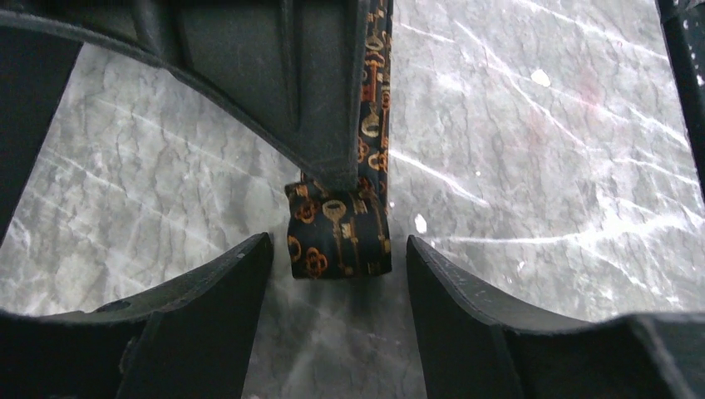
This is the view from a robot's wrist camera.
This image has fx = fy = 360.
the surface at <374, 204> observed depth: 134 mm
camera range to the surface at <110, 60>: 184 mm
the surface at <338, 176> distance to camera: 116 mm
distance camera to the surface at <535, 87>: 186 mm
